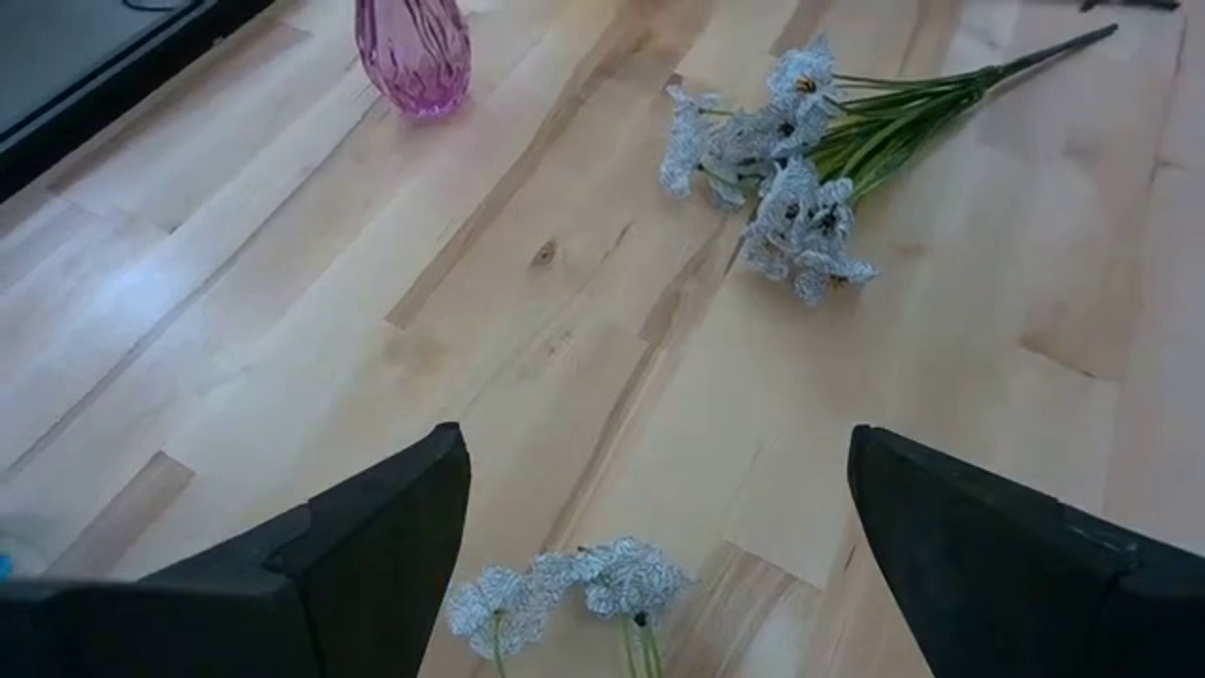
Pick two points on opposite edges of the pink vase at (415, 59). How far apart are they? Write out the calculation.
True size ≈ 5.5 cm
Edge pixels: (362, 59), (469, 59)
Size in pixels = 469 - 362 = 107 px
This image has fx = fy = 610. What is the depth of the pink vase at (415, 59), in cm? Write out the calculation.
Distance = focal length · true size / size in pixels = 610 · 5.5 / 107 = 31.4 cm
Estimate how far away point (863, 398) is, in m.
0.261
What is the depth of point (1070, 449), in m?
0.249
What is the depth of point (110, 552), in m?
0.233
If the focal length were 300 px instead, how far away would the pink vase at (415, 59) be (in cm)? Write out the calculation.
Distance = focal length · true size / size in pixels = 300 · 5.5 / 107 = 15.4 cm
